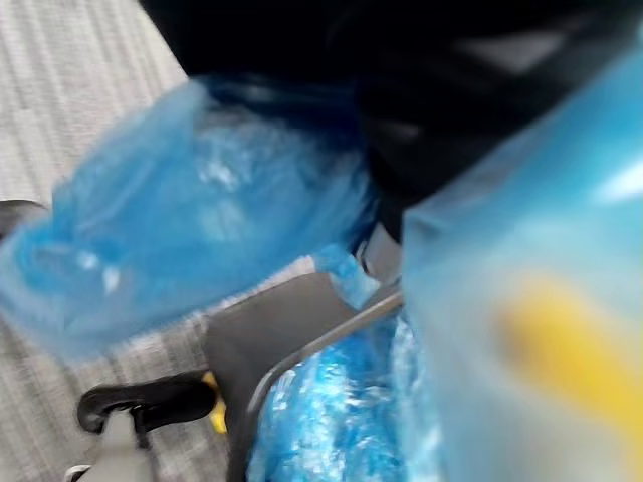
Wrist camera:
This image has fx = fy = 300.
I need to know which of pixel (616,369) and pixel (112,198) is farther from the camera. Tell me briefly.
Looks like pixel (616,369).
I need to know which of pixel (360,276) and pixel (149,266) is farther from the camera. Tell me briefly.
Looks like pixel (360,276).
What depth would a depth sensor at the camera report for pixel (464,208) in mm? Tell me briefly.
66 millimeters from the camera.
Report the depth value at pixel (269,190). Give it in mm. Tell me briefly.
76 millimeters.
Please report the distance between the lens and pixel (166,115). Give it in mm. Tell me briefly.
I'd say 73 millimeters.
